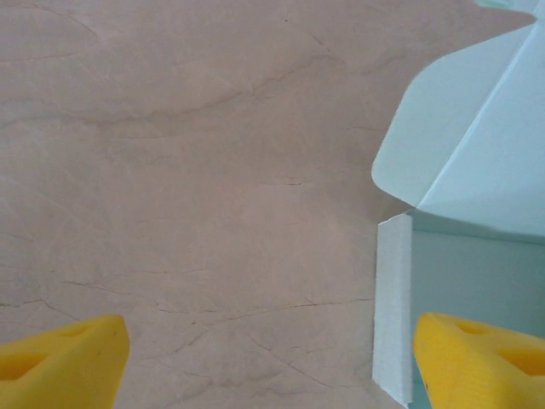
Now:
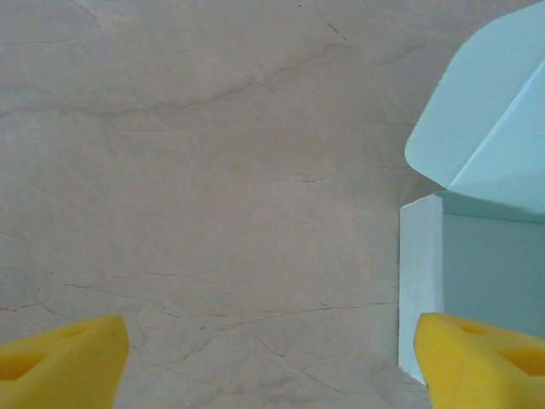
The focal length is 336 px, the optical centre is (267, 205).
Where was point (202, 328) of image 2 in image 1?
[193, 323]
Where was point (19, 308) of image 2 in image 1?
[21, 304]
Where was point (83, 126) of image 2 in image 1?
[83, 134]
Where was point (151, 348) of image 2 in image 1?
[144, 342]
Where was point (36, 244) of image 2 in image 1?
[37, 244]
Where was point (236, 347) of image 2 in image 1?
[225, 341]
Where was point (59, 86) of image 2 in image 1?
[61, 97]
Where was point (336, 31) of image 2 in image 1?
[321, 44]
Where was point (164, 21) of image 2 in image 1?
[159, 36]
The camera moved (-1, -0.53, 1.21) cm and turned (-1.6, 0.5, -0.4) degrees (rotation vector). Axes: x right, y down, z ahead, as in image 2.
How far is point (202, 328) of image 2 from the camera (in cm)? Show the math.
Same point in image 1: (193, 323)
Lens distortion: small
Corrected for the turn = (193, 323) rotated by (1.6, -0.5, 0.4) degrees = (190, 312)
Shift in y = 312 − 328 = -16 px
Pixels from centre = 312 − 205 = 107 px
Depth = (focal length × move down − pixels from centre × move ahead) / shift = (336 × (-0.53) − 107 × 1.21) / (-16) = (-178.08 − 129.47) / (-16) = -307.55 / (-16) = 19.2 cm
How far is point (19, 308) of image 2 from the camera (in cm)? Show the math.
Same point in image 1: (21, 304)
Lens distortion: small
Corrected for the turn = (21, 304) rotated by (1.6, -0.5, 0.4) degrees = (18, 293)
Shift in y = 293 − 308 = -15 px
Pixels from centre = 293 − 205 = 88 px
Depth = (focal length × move down − pixels from centre × move ahead) / shift = (336 × (-0.53) − 88 × 1.21) / (-15) = (-178.08 − 106.48) / (-15) = -284.56 / (-15) = 19.0 cm
